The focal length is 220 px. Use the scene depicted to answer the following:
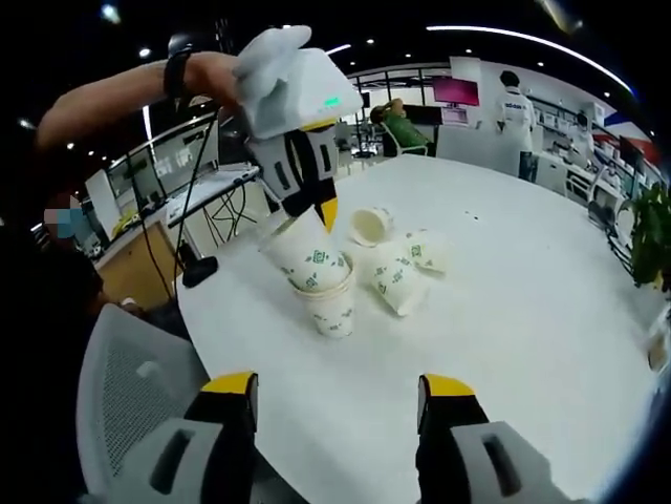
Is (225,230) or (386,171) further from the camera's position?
(225,230)

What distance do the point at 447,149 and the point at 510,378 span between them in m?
1.071

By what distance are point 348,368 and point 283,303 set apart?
15.2cm

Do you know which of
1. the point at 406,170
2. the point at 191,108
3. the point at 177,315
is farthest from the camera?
the point at 191,108

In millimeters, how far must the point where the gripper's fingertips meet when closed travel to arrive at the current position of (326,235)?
127

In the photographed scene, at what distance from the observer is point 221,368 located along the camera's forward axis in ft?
0.845

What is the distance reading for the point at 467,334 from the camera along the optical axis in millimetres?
242

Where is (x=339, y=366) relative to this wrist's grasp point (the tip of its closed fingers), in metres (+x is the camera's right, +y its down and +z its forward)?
(-0.008, 0.063, 0.117)

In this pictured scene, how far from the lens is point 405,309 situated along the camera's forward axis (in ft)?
0.881

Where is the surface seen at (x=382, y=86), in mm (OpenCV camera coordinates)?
(1048, -4142, 3703)

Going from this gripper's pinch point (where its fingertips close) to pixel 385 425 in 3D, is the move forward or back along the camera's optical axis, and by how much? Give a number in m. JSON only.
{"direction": "forward", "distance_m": 0.052}

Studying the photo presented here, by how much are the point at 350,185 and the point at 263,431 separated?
718mm

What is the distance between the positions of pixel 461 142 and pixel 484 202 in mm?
548

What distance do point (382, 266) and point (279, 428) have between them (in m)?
0.237

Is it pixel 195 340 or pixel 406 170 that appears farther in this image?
pixel 406 170

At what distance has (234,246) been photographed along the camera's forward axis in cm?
51.8

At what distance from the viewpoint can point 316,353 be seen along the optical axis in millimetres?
264

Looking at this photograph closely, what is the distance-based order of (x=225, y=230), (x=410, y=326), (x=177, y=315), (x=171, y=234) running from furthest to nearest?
(x=225, y=230), (x=171, y=234), (x=177, y=315), (x=410, y=326)

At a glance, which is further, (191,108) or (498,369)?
(191,108)

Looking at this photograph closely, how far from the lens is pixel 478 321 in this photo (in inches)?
9.89

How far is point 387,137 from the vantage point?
10.903 ft

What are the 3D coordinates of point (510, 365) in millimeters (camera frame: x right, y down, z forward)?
(215, 121, 189)

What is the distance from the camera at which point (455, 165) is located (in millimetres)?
825

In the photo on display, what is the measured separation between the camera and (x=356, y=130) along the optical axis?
13.043ft

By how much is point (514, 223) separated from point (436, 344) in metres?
0.423

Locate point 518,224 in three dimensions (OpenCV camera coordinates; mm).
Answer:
(463, -111, 411)

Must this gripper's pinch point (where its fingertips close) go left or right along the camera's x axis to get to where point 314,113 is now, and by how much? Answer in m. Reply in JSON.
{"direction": "left", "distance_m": 0.024}
